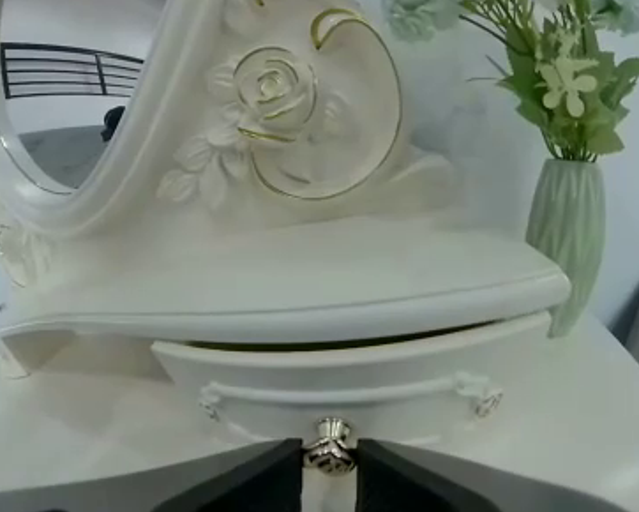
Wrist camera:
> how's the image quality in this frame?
It's a bit soft and hazy, but the main shapes are still clear.
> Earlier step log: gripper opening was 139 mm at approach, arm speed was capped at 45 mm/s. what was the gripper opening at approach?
139 mm
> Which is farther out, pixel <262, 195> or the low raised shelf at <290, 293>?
pixel <262, 195>
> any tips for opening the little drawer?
Grip the knob, pull straight and gently.
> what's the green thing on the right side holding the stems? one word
Vase
